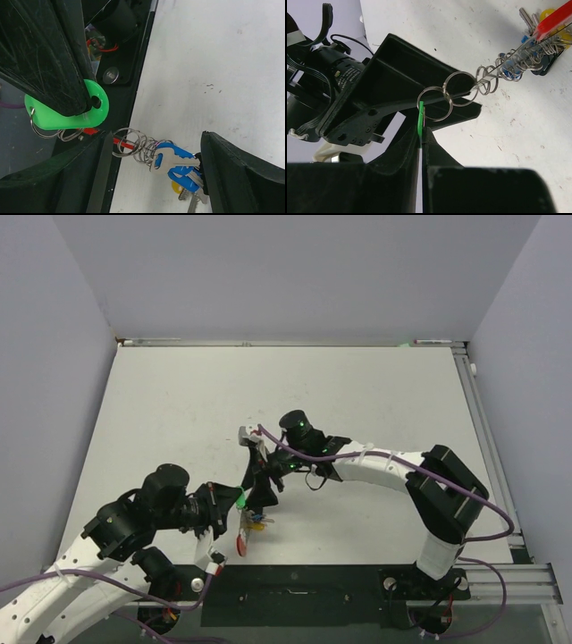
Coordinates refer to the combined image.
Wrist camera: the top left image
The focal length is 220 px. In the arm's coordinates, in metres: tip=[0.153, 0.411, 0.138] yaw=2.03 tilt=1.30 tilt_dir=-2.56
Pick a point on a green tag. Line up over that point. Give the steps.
Green tag: at (59, 121)
Going straight down, the gripper lands at: (155, 137)
Offset right in the image ≈ -0.022 m
Offset up in the image ≈ -0.006 m, ignoring height (the point only appears above the landing spot because of the viewpoint)
Image right, in the arm's axes = (cos(yaw), sin(yaw)) = (cos(2.03), sin(2.03)) = (-0.443, 0.896)
Image up, in the arm's axes = (-sin(yaw), cos(yaw)) = (-0.896, -0.443)
Move = offset right * image right + offset up * image up = -0.022 * (-0.443, 0.896) + (-0.006) * (-0.896, -0.443) = (0.015, -0.017) m
Target = tip + move = (0.153, 0.411) + (0.015, -0.017) = (0.168, 0.394) m
Distance to move = sqrt(0.015^2 + (-0.017)^2) = 0.023 m
Lined up before moving (within 0.02 m)? 0.023 >= 0.02, so no
